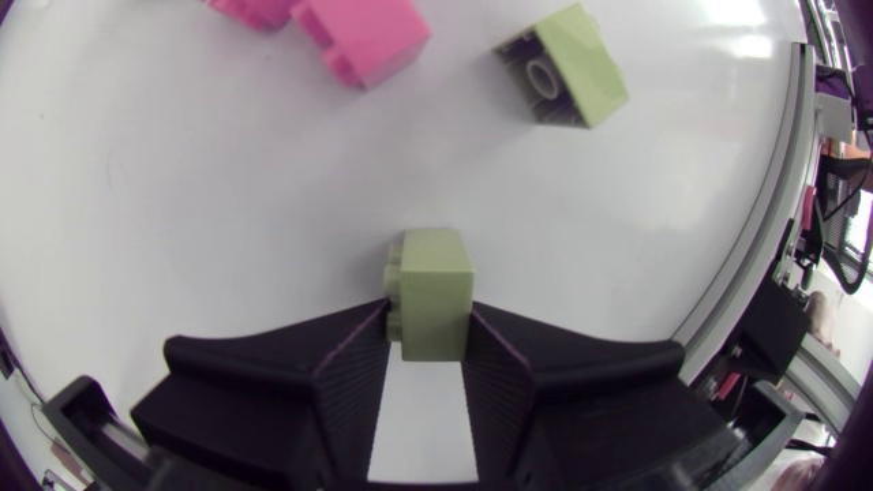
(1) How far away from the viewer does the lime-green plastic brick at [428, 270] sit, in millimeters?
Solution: approx. 81 millimeters
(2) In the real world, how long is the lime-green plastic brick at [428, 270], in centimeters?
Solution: approx. 4.3 centimeters
